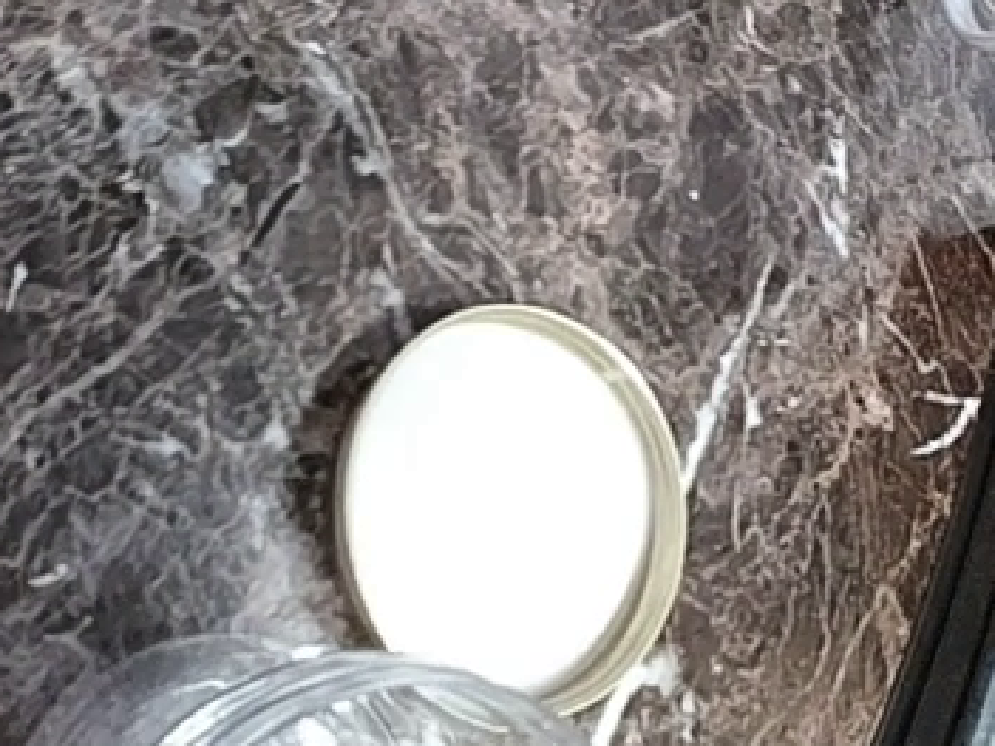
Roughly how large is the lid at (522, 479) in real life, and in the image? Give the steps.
Real size ≈ 7.7 cm
Edges: (455, 664), (580, 324)
Size in the image = √((580 − 455)² + (664 − 324)²) = 362 px
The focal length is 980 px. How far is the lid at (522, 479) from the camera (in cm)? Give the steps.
Distance = focal length × real size / size in the image = 980 × 7.7 / 362 = 20.8 cm
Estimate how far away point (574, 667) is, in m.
0.20
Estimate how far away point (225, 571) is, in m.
0.17
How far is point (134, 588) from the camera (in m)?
0.16
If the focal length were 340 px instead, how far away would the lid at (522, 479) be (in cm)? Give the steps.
Distance = focal length × real size / size in the image = 340 × 7.7 / 362 = 7.2 cm
